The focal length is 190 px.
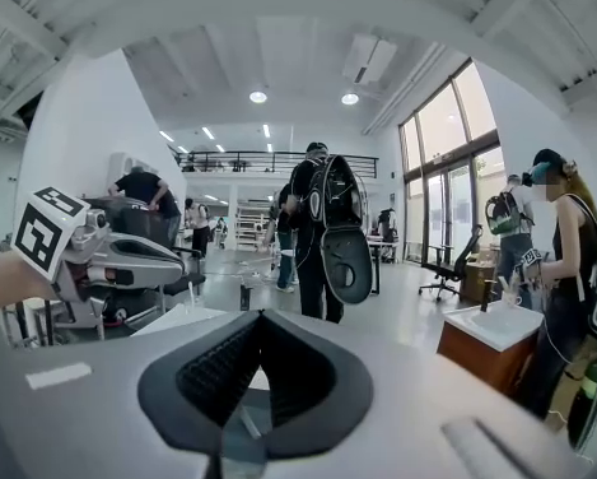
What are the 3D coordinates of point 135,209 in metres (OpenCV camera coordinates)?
(-1.409, -0.228, 1.296)

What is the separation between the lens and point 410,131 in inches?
212.38

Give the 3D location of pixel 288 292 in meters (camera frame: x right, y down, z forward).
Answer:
(-0.138, 0.780, 2.827)

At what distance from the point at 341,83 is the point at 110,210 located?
714.6 centimetres

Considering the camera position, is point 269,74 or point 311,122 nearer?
point 269,74

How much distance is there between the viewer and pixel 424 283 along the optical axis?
342.8 centimetres

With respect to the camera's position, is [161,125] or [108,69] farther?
[161,125]

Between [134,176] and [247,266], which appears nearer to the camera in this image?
[134,176]

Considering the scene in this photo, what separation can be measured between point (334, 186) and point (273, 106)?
22.234 feet

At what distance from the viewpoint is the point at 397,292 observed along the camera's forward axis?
9.935 ft

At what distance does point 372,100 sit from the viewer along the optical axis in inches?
231.03

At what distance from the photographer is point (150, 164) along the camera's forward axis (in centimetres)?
293.7

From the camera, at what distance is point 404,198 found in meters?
5.901

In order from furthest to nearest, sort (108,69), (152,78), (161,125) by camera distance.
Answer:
1. (161,125)
2. (152,78)
3. (108,69)

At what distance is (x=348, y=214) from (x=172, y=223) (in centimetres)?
260.8

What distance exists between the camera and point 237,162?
6.700 meters

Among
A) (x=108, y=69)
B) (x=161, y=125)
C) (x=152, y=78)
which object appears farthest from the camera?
(x=161, y=125)

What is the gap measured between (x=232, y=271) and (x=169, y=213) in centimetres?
165.1

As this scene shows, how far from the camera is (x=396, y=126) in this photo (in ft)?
19.069

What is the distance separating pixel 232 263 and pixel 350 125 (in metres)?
6.753

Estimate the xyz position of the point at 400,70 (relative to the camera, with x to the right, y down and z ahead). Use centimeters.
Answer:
(316.6, -461.6, 410.5)

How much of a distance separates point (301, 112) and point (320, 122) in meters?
0.843

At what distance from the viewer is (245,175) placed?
20.791 ft
